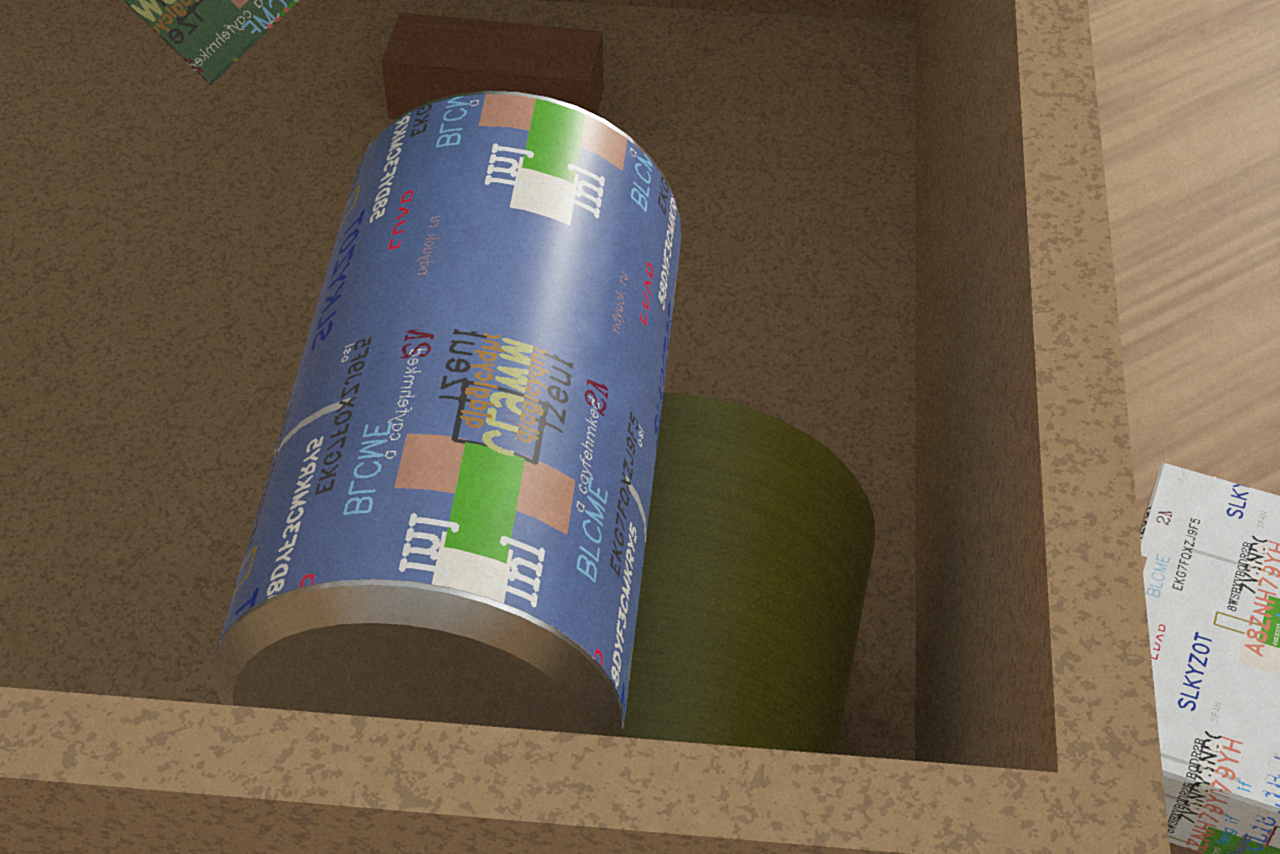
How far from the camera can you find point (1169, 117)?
57.8 cm

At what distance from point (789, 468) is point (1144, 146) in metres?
0.24

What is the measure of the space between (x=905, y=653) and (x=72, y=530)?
0.681ft

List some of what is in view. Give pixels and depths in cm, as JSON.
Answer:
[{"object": "block", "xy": [489, 61], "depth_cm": 55.7}]

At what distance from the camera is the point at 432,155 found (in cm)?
34.3

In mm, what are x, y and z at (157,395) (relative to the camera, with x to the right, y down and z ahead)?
(-128, -8, 501)

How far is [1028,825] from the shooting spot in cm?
23.0

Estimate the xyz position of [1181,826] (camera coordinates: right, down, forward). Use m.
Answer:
(0.118, 0.087, 0.410)

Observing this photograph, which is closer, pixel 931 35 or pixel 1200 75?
pixel 931 35

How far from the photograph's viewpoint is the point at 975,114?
394mm

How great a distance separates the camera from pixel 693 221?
1.785ft

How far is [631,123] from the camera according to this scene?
0.57 m

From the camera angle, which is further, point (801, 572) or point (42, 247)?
point (42, 247)

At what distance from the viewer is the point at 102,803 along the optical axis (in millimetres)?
238

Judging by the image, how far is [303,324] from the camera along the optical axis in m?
0.52

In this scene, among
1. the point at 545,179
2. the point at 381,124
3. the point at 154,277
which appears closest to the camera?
the point at 545,179

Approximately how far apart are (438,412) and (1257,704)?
8.21 inches

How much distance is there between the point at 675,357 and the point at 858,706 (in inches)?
4.63
